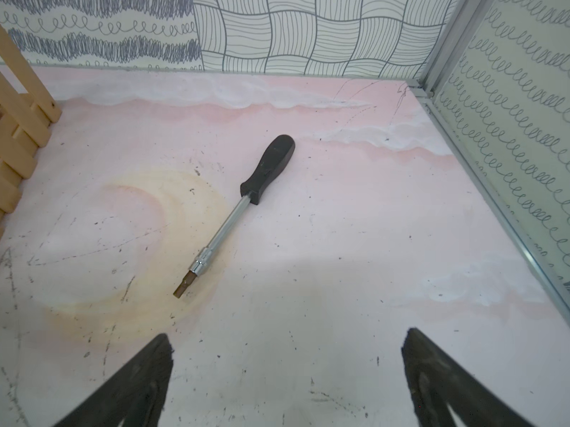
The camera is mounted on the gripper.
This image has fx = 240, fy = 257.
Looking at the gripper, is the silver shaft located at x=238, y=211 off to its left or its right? left
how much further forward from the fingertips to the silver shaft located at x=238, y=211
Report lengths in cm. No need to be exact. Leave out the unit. 13
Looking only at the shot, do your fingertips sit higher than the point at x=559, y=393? yes
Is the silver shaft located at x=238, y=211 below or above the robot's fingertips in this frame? above
